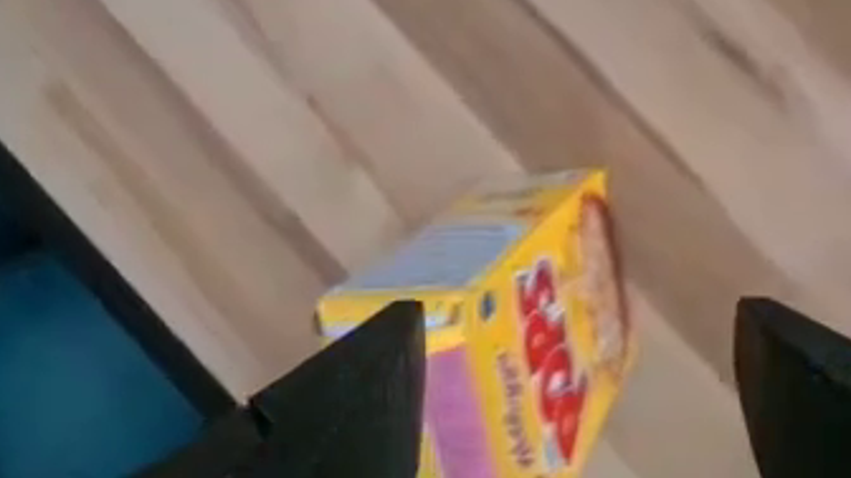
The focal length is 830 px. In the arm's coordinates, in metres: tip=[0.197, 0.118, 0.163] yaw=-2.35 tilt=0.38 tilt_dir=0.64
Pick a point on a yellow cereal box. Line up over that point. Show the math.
Yellow cereal box: at (510, 266)
Going straight down, the gripper lands at: (747, 98)
Offset right in the image: about -0.044 m
Offset up in the image: about -0.028 m
Image right, in the arm's axes = (cos(yaw), sin(yaw)) = (cos(-2.35), sin(-2.35)) = (-0.703, -0.711)
Image up, in the arm's axes = (-sin(yaw), cos(yaw)) = (0.711, -0.703)
Move = offset right * image right + offset up * image up = -0.044 * (-0.703, -0.711) + (-0.028) * (0.711, -0.703) = (0.011, 0.051) m
Goal = tip + move = (0.197, 0.118) + (0.011, 0.051) = (0.208, 0.169) m
Distance to move = sqrt(0.011^2 + 0.051^2) = 0.052 m
Already lined up (within 0.02 m)? 0.052 >= 0.02, so no
